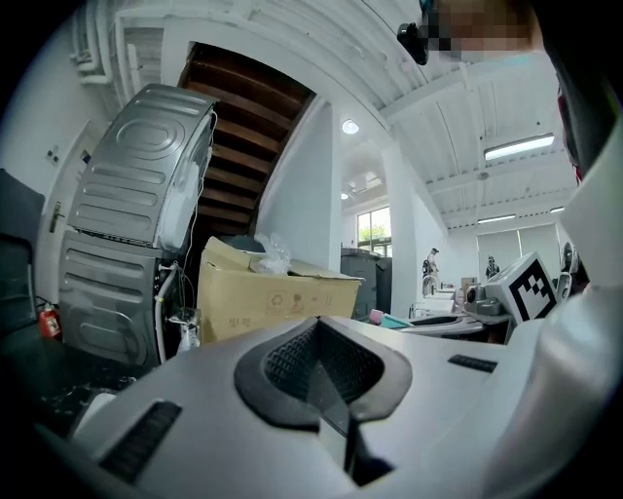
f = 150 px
the spot at pixel x=234, y=207 observed depth:
2.99 metres
depth at the spot at pixel x=332, y=127:
1.55 metres
the spot at pixel x=317, y=210 or the spot at pixel x=260, y=326 in front:
the spot at pixel x=260, y=326
the spot at pixel x=361, y=267 observed depth:
1.90 metres
distance camera to the spot at pixel x=331, y=212:
1.39 metres
